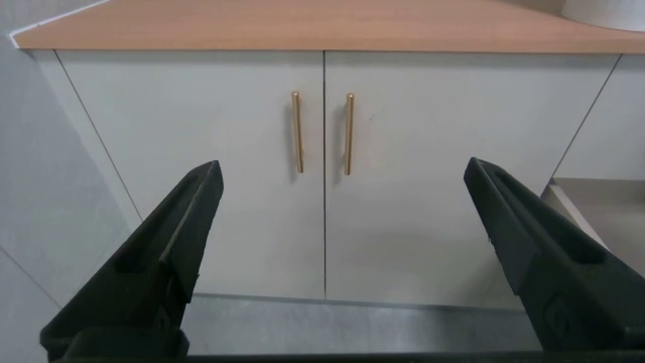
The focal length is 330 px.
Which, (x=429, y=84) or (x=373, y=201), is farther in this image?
(x=373, y=201)

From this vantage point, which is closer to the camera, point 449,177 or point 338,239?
point 449,177

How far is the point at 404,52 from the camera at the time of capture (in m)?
0.461

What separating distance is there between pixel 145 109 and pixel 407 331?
87.8 cm

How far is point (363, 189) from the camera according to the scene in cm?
63.4

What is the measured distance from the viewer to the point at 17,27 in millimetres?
472

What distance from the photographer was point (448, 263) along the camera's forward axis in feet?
2.535

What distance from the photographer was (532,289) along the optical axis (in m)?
0.088

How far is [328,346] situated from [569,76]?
0.840 meters

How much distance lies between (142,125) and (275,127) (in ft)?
0.739

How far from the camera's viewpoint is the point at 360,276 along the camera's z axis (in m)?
0.829

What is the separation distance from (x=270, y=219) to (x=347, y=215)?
0.161 metres

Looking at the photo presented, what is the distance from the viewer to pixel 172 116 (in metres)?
0.542

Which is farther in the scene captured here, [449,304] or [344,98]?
[449,304]

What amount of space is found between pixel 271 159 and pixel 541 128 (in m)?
0.452

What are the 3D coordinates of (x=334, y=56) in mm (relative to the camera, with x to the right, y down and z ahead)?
(20, -184, 470)

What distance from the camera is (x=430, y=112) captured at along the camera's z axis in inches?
20.45

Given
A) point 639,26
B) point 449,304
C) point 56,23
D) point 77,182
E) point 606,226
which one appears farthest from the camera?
point 449,304

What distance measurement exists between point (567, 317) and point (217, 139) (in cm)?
55.8

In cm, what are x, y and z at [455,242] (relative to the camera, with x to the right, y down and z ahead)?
(29.6, 12.4, 72.2)

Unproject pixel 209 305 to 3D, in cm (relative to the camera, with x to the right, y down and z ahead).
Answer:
(-34.2, 36.6, 101.4)

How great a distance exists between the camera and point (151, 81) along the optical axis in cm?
50.3

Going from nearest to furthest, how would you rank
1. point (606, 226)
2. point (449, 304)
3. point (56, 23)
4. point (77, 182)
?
point (56, 23)
point (77, 182)
point (606, 226)
point (449, 304)
